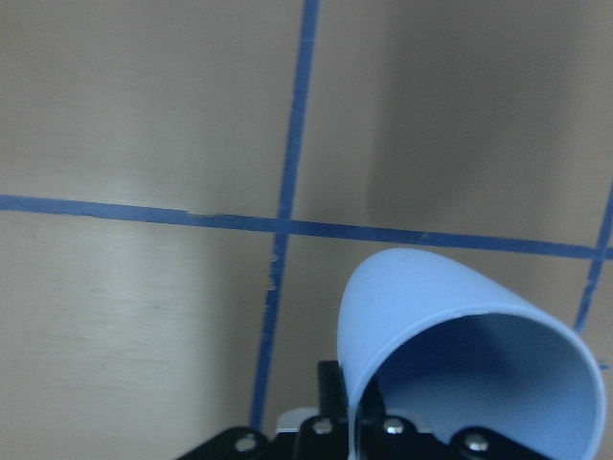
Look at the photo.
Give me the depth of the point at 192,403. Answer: 32.5 centimeters.
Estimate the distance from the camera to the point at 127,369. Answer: 31.5 centimeters.
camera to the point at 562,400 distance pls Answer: 15.4 centimeters.
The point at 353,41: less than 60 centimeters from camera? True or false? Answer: True.
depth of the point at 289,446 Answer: 11.3 centimeters.
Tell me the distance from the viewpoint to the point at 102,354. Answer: 31.0 centimeters.
